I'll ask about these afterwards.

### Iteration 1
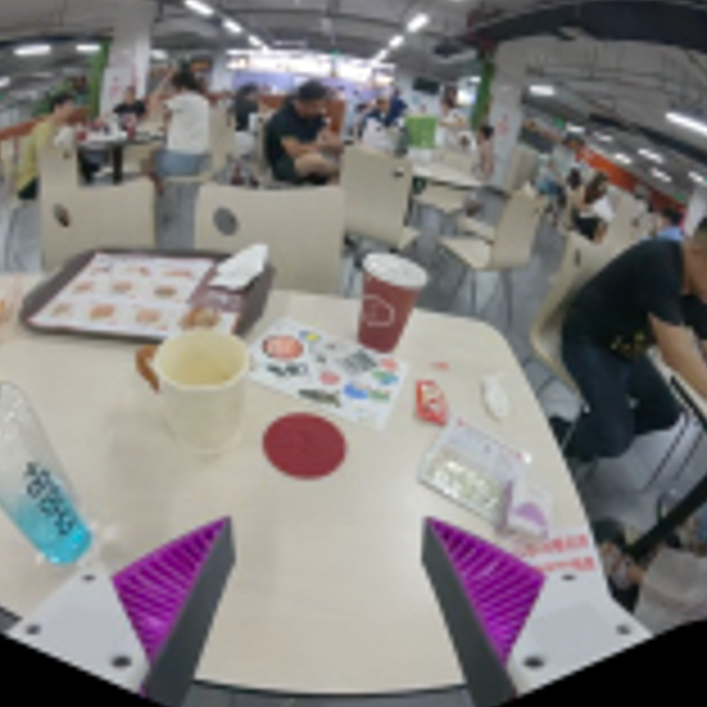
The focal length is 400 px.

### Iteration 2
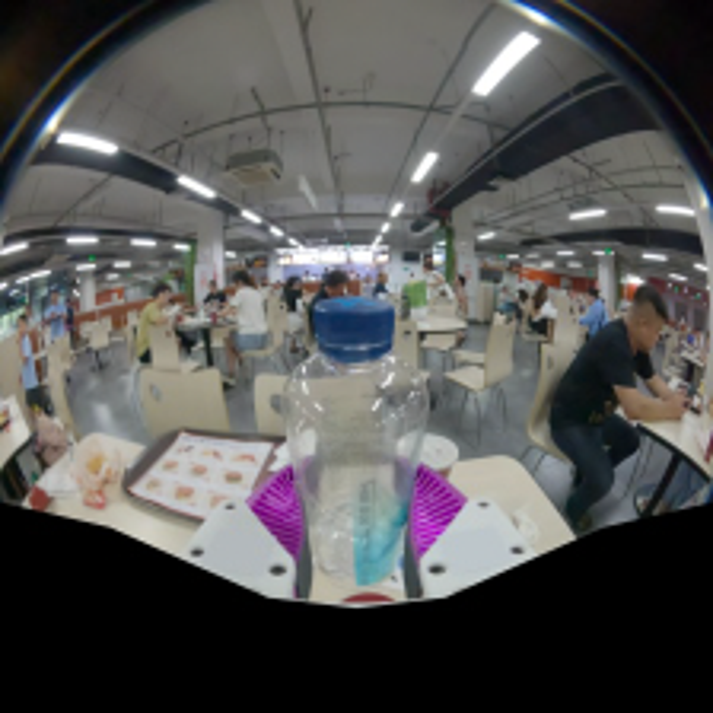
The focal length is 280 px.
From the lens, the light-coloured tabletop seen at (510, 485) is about 47.5 centimeters away.
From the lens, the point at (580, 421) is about 85.9 centimeters away.
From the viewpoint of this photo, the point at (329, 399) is 8.0 centimeters away.
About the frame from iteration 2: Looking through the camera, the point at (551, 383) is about 114.3 centimeters away.
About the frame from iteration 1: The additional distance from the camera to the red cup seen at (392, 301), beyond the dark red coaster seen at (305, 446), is 11.0 centimeters.
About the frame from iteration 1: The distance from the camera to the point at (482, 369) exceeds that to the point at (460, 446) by 14.1 centimeters.
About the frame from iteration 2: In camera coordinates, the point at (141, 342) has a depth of 233.1 centimeters.
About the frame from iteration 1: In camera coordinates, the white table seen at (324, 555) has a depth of 31.4 centimeters.
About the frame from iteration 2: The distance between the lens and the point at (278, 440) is 64.9 centimeters.
